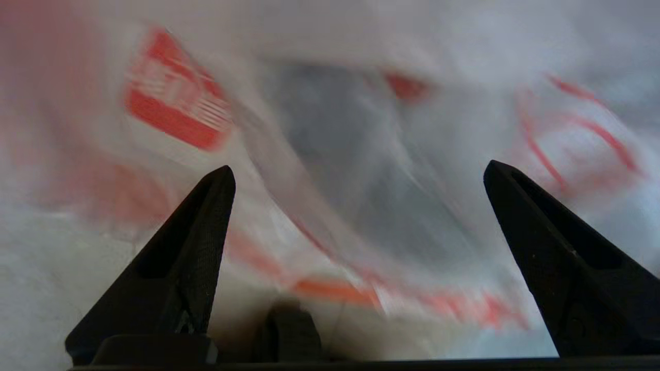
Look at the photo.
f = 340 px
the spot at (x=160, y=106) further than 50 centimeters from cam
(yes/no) No.
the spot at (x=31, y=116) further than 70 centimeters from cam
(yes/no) No.
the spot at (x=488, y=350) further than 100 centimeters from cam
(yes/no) No.
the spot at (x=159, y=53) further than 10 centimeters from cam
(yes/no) Yes.
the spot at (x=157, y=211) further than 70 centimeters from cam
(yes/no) No.
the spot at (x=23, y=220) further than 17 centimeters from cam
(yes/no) Yes.
